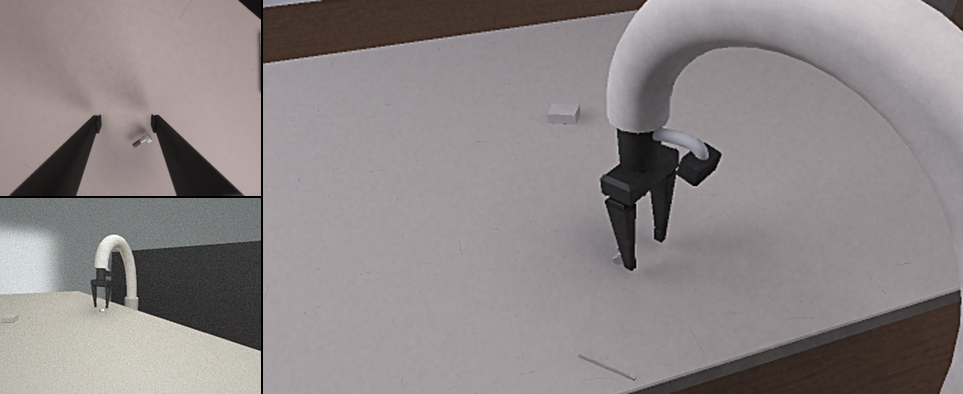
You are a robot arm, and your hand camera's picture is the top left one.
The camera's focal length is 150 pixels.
Need depth of the bolt near (143, 139) from the camera. -> Approx. 177 mm.
I need to know if pixel (176, 29) is closer than 80 mm to the camera. (Y/N) -> N.
the depth at pixel (256, 47)? -> Approx. 164 mm.
